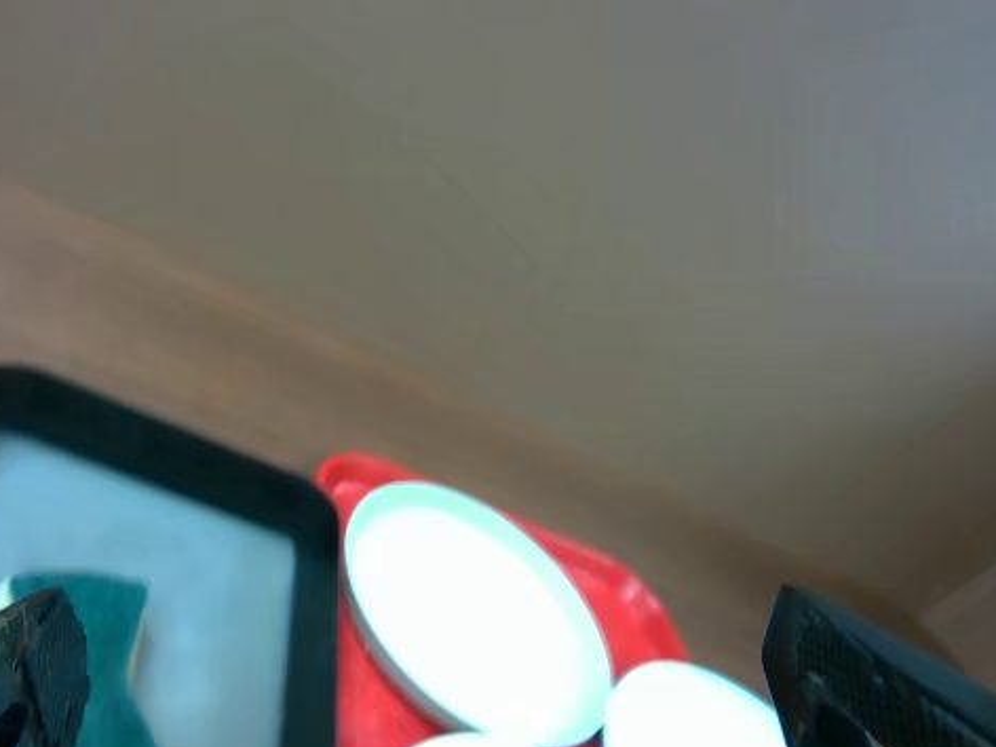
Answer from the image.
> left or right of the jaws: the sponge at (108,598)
Left
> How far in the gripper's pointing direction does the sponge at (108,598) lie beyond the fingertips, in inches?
5.2 in
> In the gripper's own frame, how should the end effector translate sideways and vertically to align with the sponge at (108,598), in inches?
Left by 4.9 in; down by 4.8 in
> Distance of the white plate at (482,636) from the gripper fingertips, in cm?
34.0 cm
